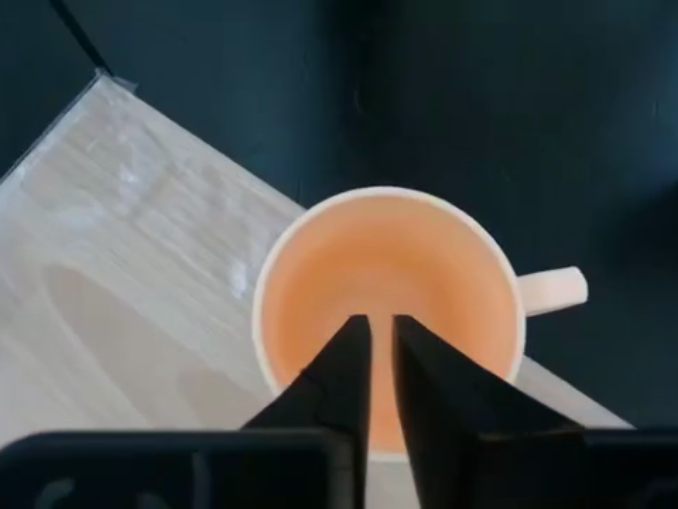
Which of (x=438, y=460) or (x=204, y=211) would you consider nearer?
(x=438, y=460)

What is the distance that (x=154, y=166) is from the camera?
0.251 meters

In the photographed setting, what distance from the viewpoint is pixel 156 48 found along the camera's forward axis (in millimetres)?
328

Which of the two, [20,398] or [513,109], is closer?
[20,398]

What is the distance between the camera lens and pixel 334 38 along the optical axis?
333 mm

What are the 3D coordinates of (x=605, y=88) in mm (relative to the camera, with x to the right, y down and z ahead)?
(193, -120, 330)

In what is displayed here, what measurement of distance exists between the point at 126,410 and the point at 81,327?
47 mm

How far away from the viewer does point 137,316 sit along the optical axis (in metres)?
0.228

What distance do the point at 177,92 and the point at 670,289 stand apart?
0.353 metres

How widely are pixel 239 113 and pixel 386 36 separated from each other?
123 mm

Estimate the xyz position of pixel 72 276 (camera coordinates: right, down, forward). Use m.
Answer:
(-0.136, 0.011, 0.232)

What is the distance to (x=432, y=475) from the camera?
0.075 meters

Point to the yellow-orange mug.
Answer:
(390, 314)

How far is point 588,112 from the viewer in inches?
12.76

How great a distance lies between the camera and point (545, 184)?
30.8 centimetres

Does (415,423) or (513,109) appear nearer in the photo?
(415,423)

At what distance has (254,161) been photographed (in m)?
0.305

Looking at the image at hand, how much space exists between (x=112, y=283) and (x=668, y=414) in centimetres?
32.7
